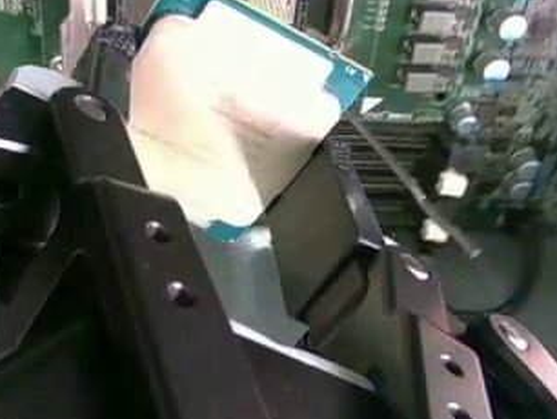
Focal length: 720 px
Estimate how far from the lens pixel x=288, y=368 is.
0.093 metres.
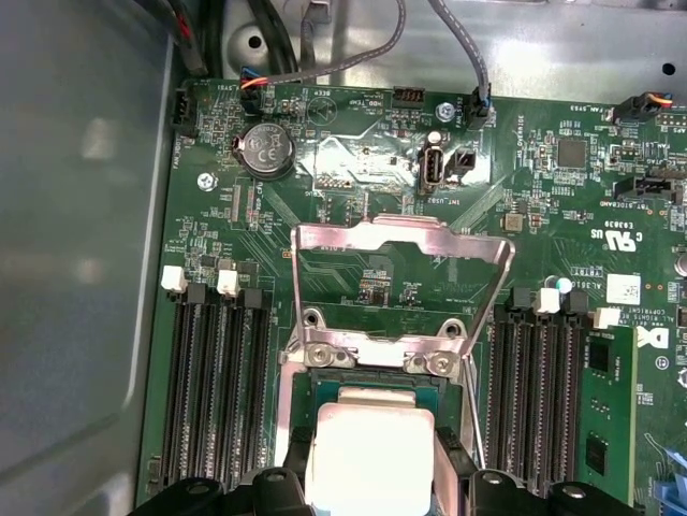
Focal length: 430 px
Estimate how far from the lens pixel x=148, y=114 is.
0.159 metres.
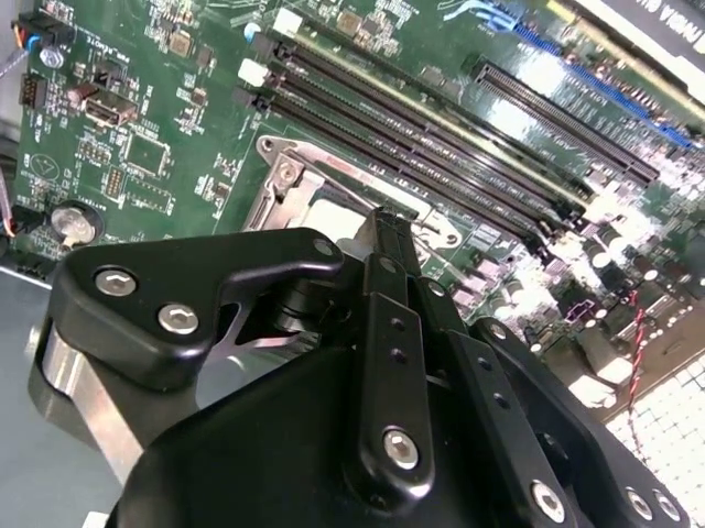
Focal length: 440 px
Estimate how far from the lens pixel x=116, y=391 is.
0.070 metres.
